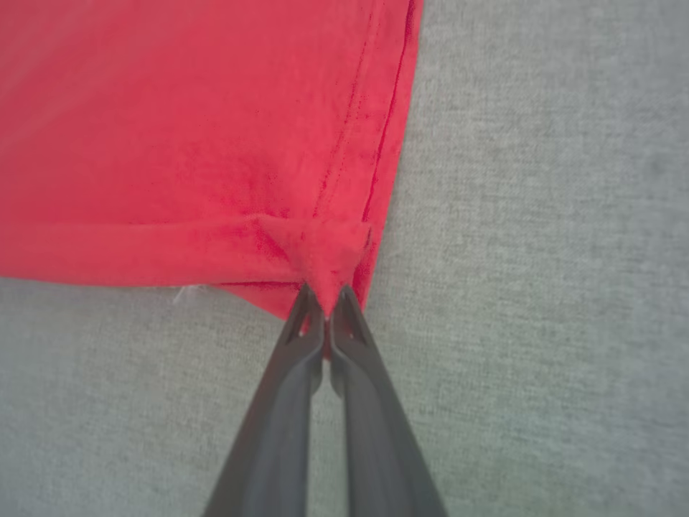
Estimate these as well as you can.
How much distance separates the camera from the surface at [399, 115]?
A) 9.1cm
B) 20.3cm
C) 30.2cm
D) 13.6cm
D
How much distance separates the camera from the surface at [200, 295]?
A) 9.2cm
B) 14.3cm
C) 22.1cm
B
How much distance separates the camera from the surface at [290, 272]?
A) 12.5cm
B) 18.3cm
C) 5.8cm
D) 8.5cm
A
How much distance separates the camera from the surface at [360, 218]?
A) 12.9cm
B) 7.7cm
A
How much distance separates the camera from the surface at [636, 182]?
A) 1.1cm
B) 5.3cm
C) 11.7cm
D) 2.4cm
C
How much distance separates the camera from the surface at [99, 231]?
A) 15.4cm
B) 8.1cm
A
